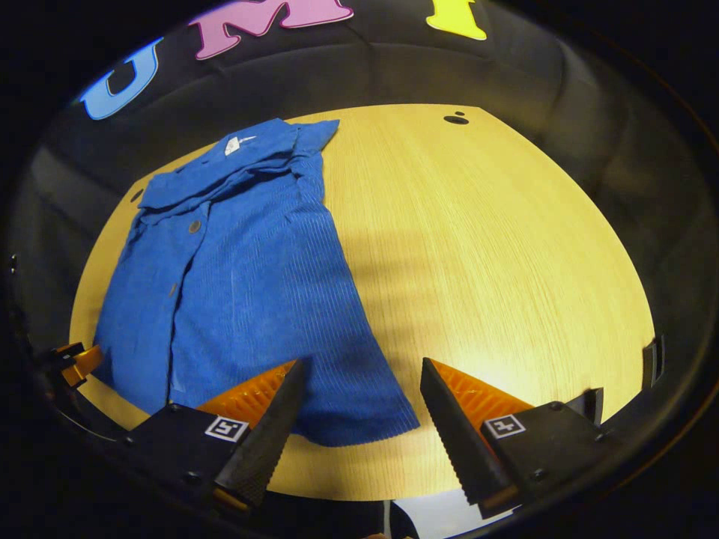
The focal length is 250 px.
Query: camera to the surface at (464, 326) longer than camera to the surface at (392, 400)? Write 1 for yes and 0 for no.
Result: 1
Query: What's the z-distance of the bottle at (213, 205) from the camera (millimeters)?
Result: Not in view.
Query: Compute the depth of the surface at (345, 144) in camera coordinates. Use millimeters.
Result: 374 mm.
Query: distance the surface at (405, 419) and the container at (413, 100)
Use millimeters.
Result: No container in this image.
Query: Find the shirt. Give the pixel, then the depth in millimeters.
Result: (252, 284), 227 mm
